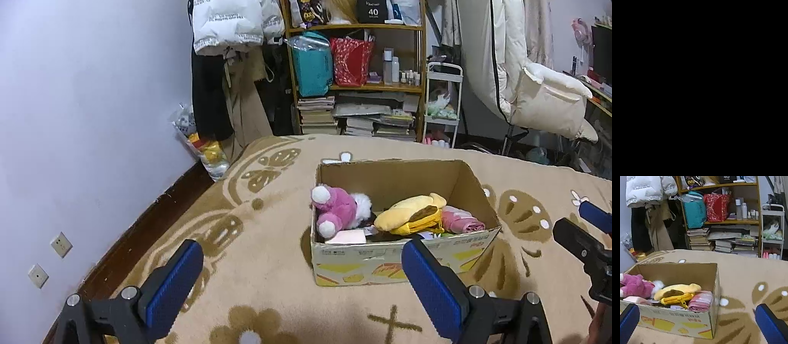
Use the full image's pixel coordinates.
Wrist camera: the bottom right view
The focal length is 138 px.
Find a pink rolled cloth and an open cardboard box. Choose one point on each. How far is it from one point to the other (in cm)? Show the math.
Pink rolled cloth: at (701, 301), depth ≈ 27.5 cm
Open cardboard box: at (675, 322), depth ≈ 25.9 cm
Offset across the image ≈ 6.7 cm
Depth offset = 27.5 − 25.9 = 1.6 cm
Distance = √(offset across the image² + depth offset²) = √(6.7² + 1.6²) = 6.9 cm
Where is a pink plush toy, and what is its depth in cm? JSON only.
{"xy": [635, 288], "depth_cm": 32.4}
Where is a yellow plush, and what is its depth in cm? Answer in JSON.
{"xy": [675, 290], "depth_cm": 30.0}
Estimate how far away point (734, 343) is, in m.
0.257
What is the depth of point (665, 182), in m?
0.965
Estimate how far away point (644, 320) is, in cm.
29.1
